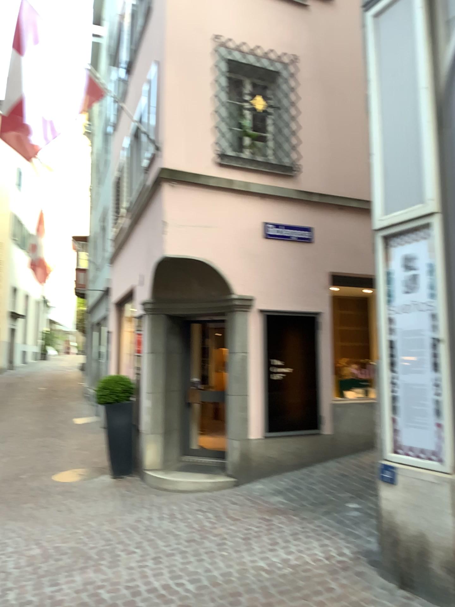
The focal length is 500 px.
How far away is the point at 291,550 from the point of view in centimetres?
378

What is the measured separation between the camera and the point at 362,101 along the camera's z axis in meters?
4.83

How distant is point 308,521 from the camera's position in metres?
4.41

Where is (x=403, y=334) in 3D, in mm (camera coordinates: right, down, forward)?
(1187, 252, 3377)

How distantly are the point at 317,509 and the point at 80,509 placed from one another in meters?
2.29

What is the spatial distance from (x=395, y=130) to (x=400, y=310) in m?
1.25

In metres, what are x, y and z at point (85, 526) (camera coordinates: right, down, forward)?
(-1.25, 2.03, 4.43)

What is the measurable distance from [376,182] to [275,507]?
3.19 m

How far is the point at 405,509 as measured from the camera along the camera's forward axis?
3.18 meters

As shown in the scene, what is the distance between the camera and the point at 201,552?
3795mm

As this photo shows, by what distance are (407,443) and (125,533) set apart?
2481mm

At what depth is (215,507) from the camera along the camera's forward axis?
16.1 feet

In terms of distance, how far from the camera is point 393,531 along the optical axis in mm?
3264

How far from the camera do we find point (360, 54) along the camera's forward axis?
4570 millimetres

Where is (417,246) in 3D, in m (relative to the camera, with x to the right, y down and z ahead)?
(1.27, -0.33, 3.33)

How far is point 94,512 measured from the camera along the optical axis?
4.82 meters
